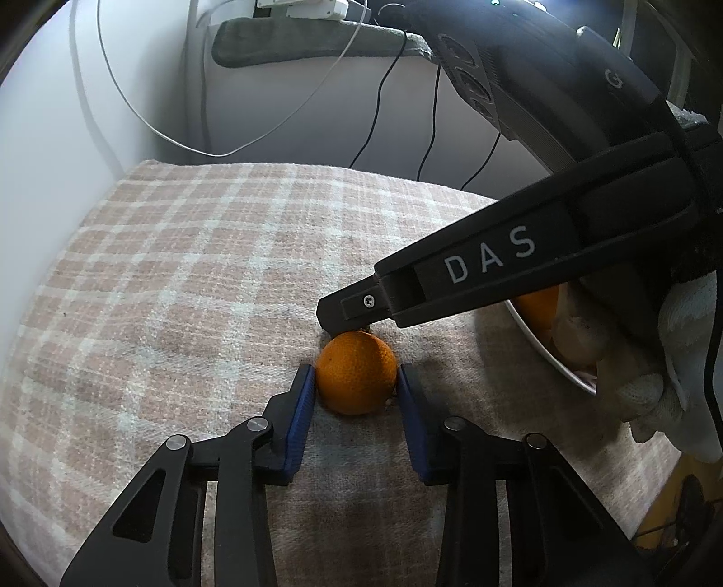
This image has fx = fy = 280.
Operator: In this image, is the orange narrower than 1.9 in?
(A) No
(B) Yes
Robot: B
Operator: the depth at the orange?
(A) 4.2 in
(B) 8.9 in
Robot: A
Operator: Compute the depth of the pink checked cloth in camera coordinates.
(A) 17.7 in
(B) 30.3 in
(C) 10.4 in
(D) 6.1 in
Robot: D
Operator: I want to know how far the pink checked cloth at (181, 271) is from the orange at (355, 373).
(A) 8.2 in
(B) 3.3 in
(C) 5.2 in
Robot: C
